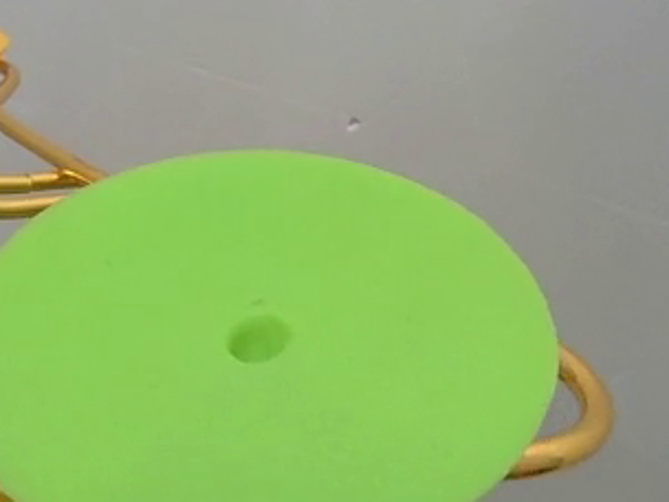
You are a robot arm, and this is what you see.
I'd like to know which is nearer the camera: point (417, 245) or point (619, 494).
Point (417, 245)
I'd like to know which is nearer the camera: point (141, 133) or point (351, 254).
Point (351, 254)
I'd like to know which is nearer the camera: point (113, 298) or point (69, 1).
Point (113, 298)
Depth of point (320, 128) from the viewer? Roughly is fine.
0.37 meters
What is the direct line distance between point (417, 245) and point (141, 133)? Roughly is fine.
0.32 meters
